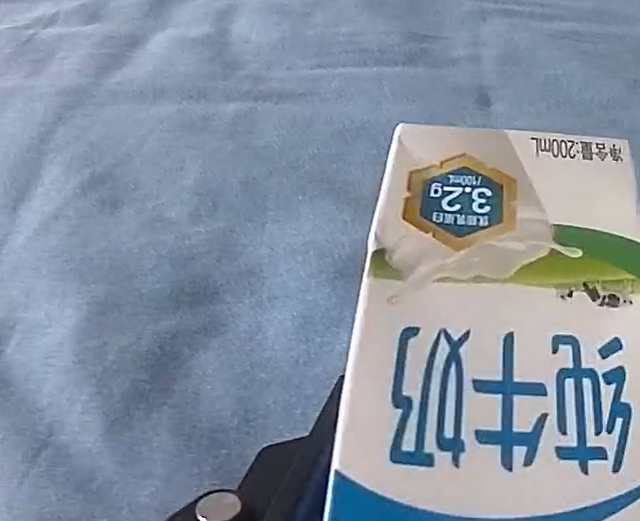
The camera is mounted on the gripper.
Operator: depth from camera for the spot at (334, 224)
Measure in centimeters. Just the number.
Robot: 20.0
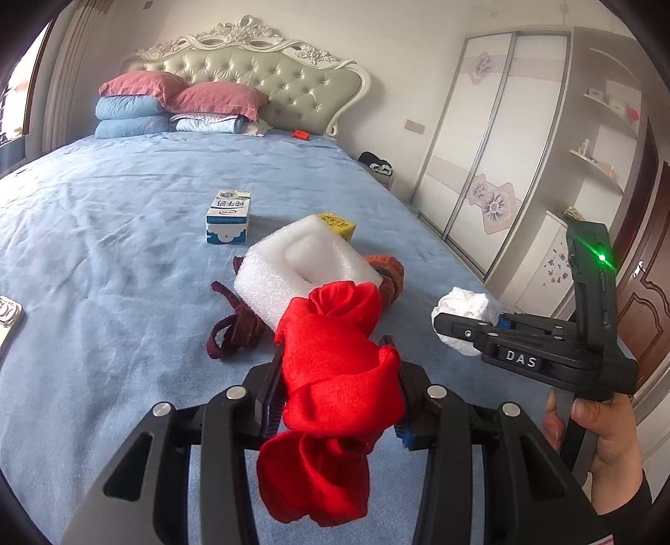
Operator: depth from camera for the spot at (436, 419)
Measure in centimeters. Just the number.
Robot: 6.8
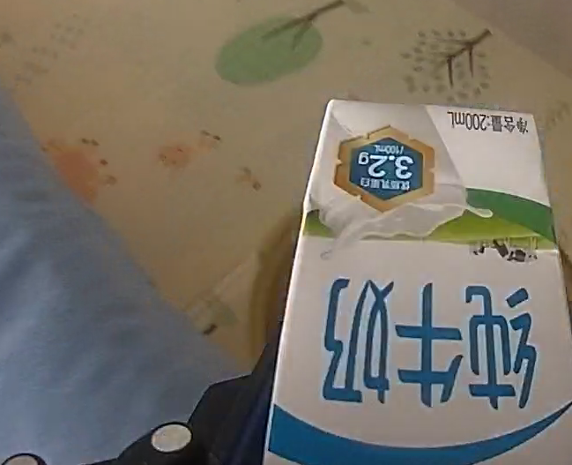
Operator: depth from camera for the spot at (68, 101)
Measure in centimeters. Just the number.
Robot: 87.5
